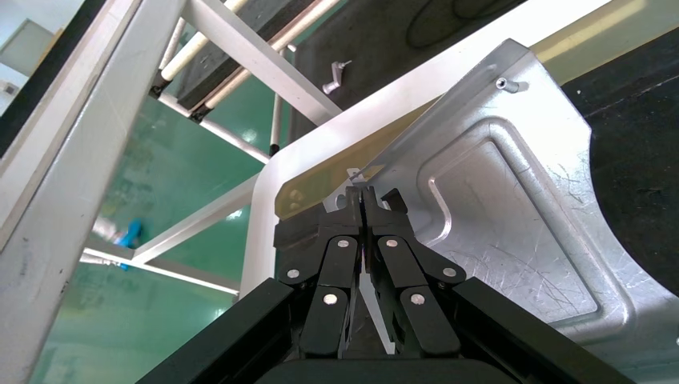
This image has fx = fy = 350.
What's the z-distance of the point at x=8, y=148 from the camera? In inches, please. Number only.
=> 7.0
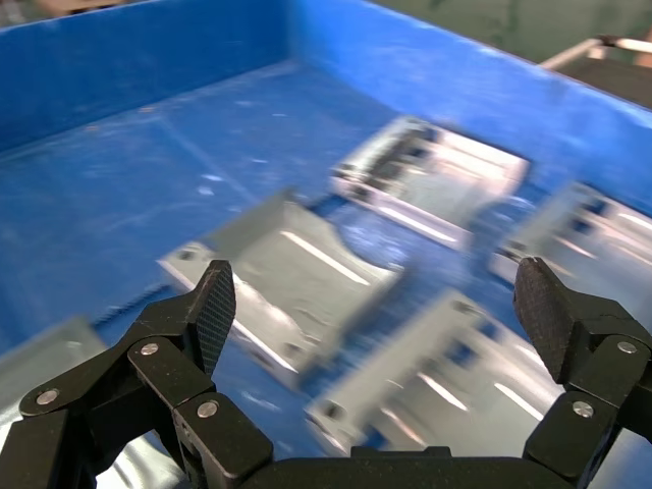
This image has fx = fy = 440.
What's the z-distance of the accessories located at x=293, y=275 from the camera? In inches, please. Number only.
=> 11.5
